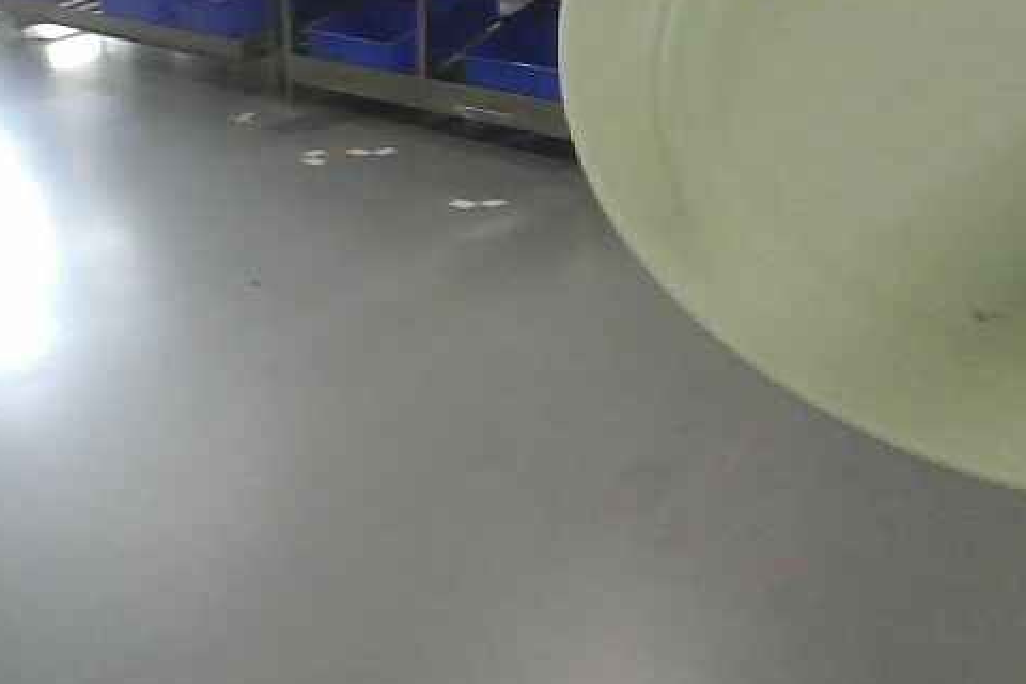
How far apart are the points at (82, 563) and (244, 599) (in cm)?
25.4
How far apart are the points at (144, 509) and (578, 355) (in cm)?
88.0
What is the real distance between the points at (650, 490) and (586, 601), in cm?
26.0
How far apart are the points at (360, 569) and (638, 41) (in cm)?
130.9
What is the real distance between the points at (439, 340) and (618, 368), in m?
0.36
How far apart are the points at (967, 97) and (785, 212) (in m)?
0.05
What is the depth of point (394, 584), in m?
1.46
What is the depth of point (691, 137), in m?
0.26
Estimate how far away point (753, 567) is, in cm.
144.5
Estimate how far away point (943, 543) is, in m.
1.46
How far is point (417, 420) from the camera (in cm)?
182.9
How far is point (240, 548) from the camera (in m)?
1.51
